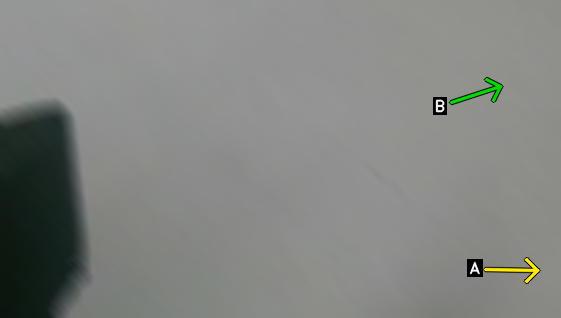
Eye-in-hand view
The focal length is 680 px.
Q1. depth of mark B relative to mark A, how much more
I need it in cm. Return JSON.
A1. {"estimate_cm": 5.0}

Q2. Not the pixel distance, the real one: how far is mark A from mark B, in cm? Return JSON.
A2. {"estimate_cm": 7.7}

